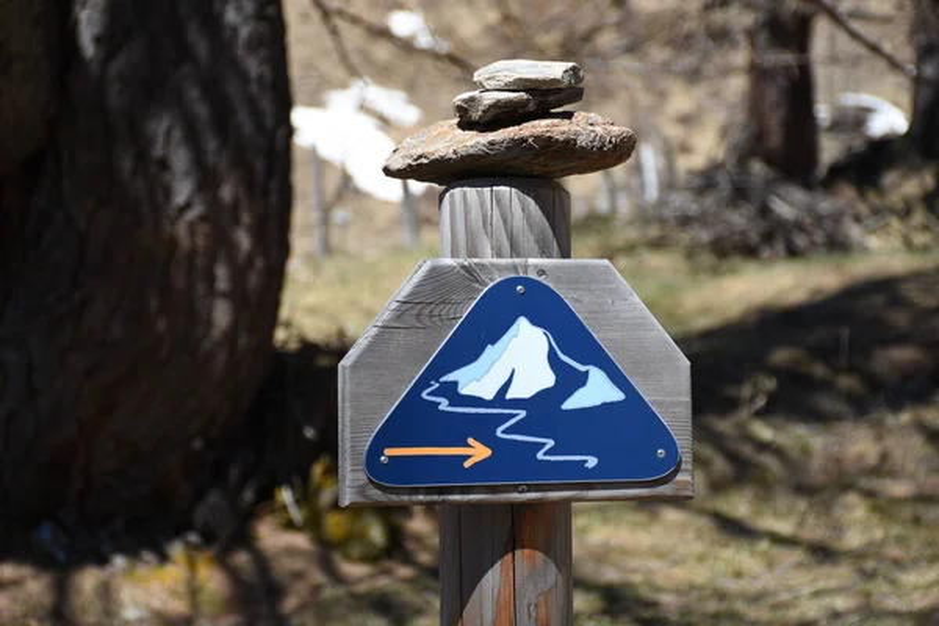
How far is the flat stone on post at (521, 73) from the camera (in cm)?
262.5
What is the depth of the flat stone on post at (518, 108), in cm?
262.3
